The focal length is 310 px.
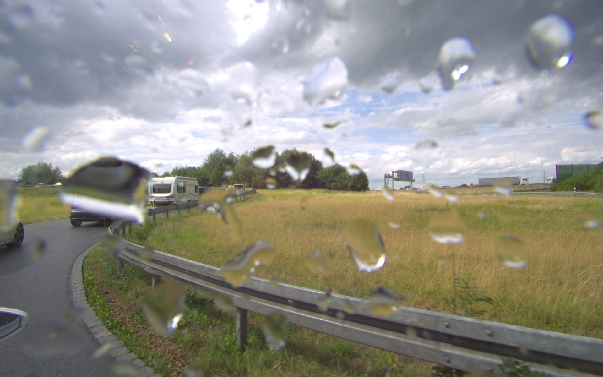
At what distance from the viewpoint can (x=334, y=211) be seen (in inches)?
871

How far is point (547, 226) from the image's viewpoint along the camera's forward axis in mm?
17220

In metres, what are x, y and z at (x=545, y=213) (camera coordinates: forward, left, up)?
(22.19, -17.52, -1.34)

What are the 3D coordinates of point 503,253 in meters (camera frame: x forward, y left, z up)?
(8.57, -5.61, -1.58)

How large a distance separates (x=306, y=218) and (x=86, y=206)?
11340 mm

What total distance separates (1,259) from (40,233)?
5.35 metres

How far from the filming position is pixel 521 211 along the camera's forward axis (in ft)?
75.0

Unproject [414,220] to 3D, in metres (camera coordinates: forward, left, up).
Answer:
(20.29, -7.43, -1.64)

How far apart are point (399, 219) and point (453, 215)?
4.79 m

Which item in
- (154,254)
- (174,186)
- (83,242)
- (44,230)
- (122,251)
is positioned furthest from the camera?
(174,186)

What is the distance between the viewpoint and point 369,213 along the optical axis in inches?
891

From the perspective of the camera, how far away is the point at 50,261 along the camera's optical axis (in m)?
7.01

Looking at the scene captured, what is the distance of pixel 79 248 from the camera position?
343 inches

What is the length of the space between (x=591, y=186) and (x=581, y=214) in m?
54.2

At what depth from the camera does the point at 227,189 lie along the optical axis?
208 ft

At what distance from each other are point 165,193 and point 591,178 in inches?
2943

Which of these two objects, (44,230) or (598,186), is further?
(598,186)

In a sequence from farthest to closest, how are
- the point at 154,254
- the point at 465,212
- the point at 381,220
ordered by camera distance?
the point at 465,212 > the point at 381,220 > the point at 154,254

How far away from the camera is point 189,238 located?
10.4 metres

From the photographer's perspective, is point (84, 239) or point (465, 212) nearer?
point (84, 239)

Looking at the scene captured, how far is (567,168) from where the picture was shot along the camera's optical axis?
2926 inches

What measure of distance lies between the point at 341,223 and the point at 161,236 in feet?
34.6

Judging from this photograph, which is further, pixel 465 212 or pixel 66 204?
pixel 66 204
